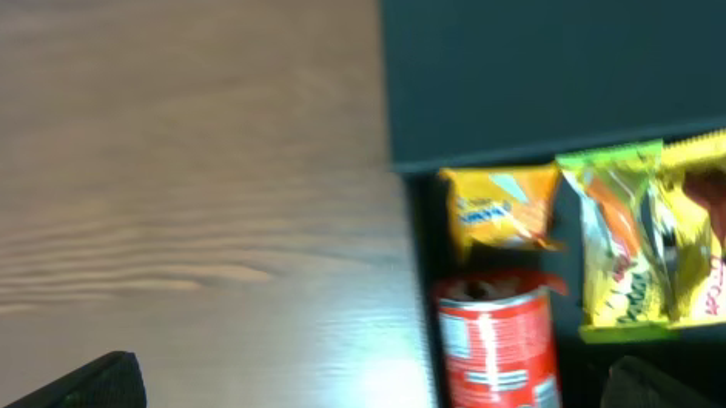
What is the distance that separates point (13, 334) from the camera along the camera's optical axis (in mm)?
429

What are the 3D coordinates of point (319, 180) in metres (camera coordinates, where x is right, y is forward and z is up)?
(-0.030, 0.350, 0.016)

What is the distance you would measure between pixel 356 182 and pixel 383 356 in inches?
4.97

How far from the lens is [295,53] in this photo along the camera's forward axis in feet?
1.118

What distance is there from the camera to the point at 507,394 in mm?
270

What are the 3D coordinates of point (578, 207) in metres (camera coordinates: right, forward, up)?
(0.133, 0.307, -0.002)

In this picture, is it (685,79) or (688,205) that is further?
(688,205)

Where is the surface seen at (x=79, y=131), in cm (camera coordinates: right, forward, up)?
(-21.9, 38.6, 5.6)

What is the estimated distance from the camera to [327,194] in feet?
1.148

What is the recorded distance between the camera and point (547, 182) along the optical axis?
0.957 feet

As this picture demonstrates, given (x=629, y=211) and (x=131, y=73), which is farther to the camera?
(x=131, y=73)

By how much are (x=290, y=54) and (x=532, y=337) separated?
0.773 ft

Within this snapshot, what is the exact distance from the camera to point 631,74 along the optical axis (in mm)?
231

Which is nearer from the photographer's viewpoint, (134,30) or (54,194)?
(134,30)

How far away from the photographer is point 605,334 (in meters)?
0.315

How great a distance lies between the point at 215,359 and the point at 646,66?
34.7 cm

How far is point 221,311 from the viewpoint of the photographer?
38.1 cm

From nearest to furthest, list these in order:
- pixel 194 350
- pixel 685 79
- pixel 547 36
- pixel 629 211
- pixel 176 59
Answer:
pixel 685 79 → pixel 547 36 → pixel 629 211 → pixel 176 59 → pixel 194 350

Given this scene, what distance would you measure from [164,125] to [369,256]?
0.587ft

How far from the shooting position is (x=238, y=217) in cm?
36.7

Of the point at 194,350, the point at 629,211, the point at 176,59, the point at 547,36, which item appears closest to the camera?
the point at 547,36

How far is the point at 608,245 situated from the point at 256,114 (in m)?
0.242

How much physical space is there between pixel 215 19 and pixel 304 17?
2.58 inches
